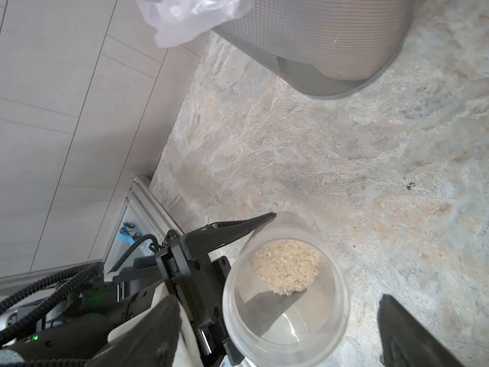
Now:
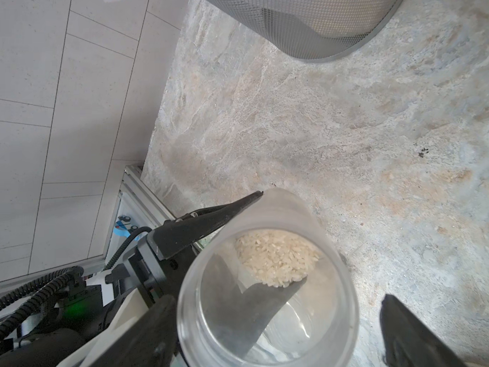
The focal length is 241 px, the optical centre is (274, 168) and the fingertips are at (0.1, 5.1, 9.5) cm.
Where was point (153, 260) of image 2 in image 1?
[182, 259]
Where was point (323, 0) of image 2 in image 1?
[331, 54]
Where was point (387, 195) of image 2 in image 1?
[378, 221]
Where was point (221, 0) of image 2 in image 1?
[245, 47]
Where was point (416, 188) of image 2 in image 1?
[403, 216]
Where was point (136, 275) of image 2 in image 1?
[165, 271]
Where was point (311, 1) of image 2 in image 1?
[322, 54]
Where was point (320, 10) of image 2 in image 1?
[328, 60]
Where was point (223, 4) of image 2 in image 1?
[246, 49]
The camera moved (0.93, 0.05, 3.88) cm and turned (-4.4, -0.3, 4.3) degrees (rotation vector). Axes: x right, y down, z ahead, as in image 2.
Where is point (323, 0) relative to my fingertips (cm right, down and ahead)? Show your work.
Same point in image 1: (331, 54)
Lens distortion: small, but non-square pixels can throw off triangulation
Depth by eye ~ 22.6 cm
Right of the camera ~ 4.6 cm
Down from the camera ~ -14.7 cm
Offset = (right, down, depth) - fingertips = (4.6, -14.7, 22.6) - (0.1, 5.1, 9.5) = (4.5, -19.8, 13.1) cm
Between the fingers? no
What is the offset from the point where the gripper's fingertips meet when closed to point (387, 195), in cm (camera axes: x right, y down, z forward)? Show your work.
Same point in image 1: (378, 221)
Lens distortion: small
Without the rotation = (378, 221) rotated by (4.4, 0.3, -4.3) degrees = (381, 194)
Parallax in x = 381 - 387 = -6 px, too small to triangulate
Depth by eye ~ 31.2 cm
Right of the camera ~ 14.6 cm
Down from the camera ~ 3.3 cm
Offset = (right, down, depth) - fingertips = (14.6, 3.3, 31.2) - (0.1, 5.1, 9.5) = (14.5, -1.8, 21.7) cm
Between the fingers? no
